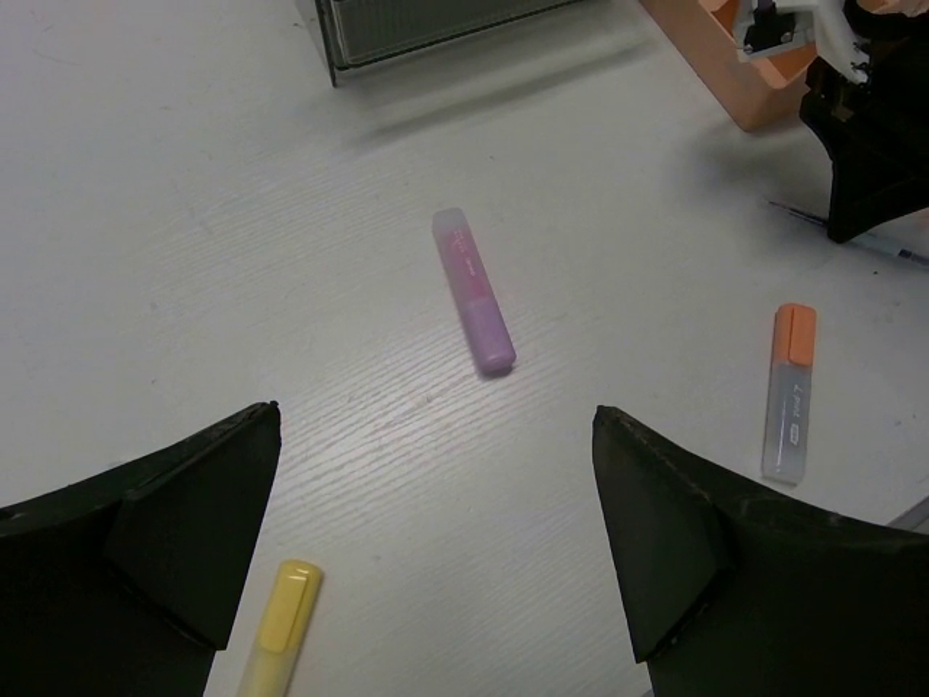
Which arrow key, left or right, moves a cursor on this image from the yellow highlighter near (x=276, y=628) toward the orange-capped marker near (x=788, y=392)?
Right

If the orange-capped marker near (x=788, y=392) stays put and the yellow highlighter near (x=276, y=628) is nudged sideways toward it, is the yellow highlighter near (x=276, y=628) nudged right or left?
Right

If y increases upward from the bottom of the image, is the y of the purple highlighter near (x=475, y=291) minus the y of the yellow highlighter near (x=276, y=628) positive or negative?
Positive

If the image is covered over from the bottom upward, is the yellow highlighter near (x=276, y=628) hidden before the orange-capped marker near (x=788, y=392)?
Yes

